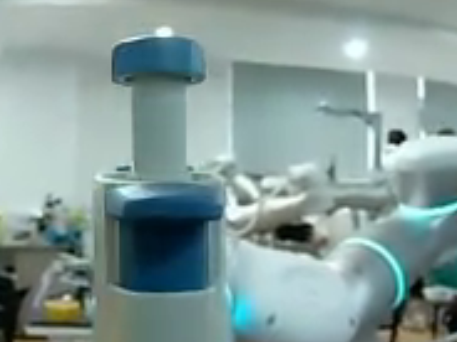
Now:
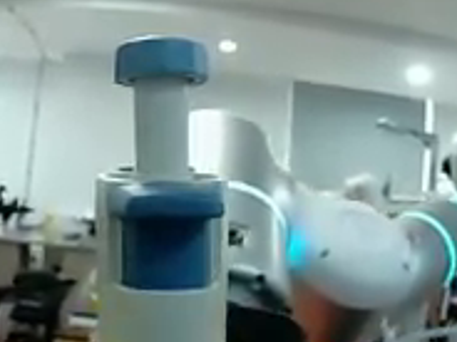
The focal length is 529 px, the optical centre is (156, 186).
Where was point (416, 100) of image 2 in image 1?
[356, 73]
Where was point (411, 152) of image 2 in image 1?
[354, 132]
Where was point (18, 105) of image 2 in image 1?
out of view
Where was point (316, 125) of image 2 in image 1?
[257, 104]
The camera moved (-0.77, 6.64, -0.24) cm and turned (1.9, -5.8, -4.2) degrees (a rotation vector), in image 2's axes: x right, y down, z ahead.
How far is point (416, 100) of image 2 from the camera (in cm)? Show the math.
Match in image 1: (356, 73)
Lens distortion: too large to triangulate
Estimated depth ≈ 533.8 cm
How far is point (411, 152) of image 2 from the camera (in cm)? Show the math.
Match in image 1: (354, 132)
Lens distortion: too large to triangulate
Estimated depth ≈ 529.2 cm
